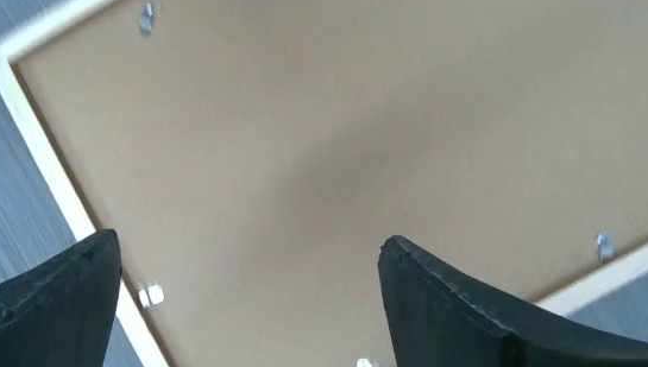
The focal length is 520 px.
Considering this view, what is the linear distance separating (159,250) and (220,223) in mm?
45

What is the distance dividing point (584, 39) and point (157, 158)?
0.952ft

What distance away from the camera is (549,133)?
35.1 centimetres

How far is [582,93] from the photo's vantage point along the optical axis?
353 millimetres

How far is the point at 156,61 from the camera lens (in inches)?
13.36

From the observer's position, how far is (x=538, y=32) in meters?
0.353

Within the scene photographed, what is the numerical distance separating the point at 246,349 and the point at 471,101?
220mm

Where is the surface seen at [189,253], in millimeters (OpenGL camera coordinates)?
(-91, -47, -337)

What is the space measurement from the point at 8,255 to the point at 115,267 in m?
0.254

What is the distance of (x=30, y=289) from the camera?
0.092m

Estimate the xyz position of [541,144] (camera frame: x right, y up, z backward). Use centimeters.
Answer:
(13.8, 2.5, -35.0)

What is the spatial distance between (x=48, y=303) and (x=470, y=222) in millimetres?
293

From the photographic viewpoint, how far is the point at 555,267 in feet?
1.143

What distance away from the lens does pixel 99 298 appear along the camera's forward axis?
123 mm

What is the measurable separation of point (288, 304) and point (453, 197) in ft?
0.421

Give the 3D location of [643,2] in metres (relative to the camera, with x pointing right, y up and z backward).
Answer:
(0.204, 0.117, -0.358)

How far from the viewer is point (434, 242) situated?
1.130ft

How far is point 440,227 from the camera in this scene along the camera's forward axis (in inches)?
13.58
